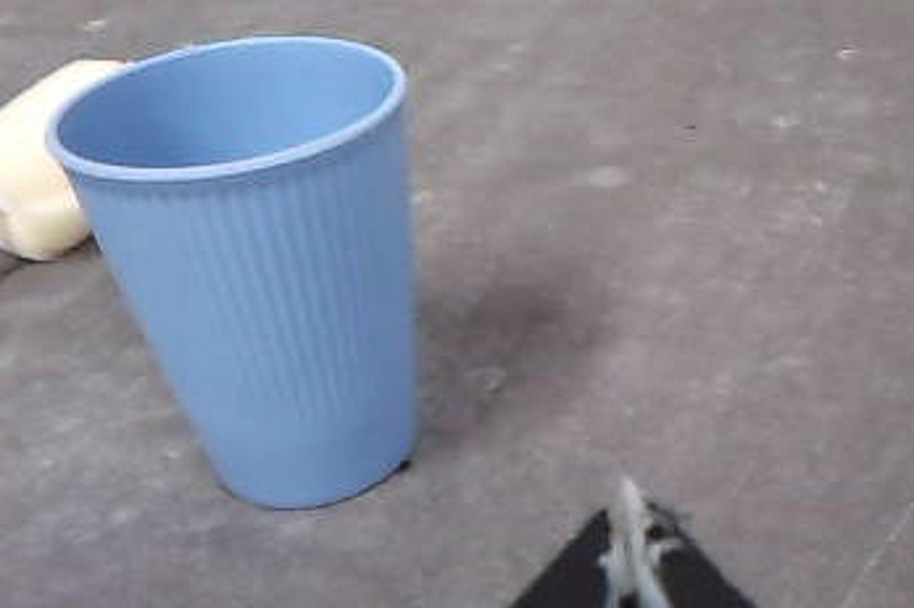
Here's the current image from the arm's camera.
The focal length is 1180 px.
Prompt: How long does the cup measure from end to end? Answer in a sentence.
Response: The actual length of the cup is close to 122 mm.

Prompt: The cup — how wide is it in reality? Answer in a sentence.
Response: To fit around the cup, the fingers should spread 69 mm.

